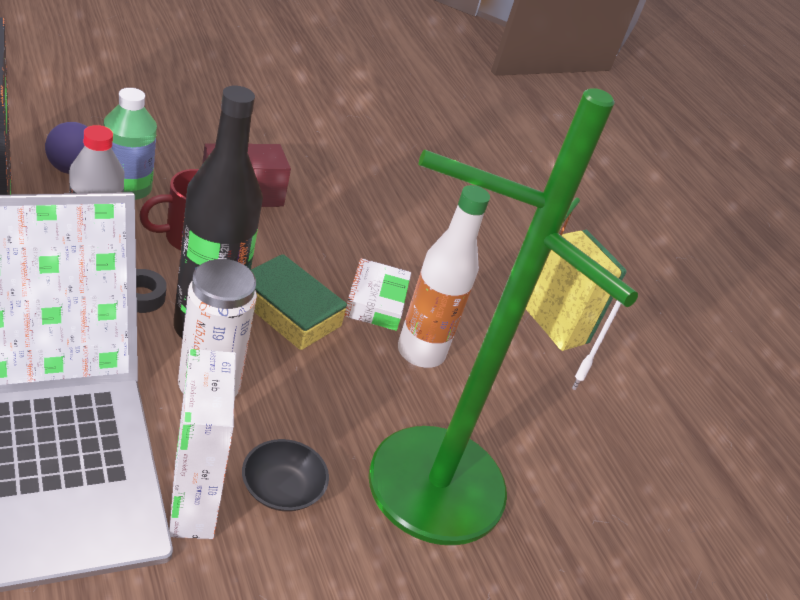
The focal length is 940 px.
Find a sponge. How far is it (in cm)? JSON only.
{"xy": [572, 294], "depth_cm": 87.7}
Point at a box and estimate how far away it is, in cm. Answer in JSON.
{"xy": [378, 294], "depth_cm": 114.0}
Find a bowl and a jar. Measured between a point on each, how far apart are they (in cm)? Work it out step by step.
Bowl: at (285, 475), depth ≈ 93.8 cm
Jar: at (219, 313), depth ≈ 89.7 cm
Difference across the image ≈ 17.2 cm
Depth difference = 93.8 - 89.7 = 4.1 cm
Total distance = √(difference across the image² + depth difference²) = √(17.2² + 4.1²) = 17.7 cm
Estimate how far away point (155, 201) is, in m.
1.113
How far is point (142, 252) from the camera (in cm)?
114.0
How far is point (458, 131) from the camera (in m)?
1.534
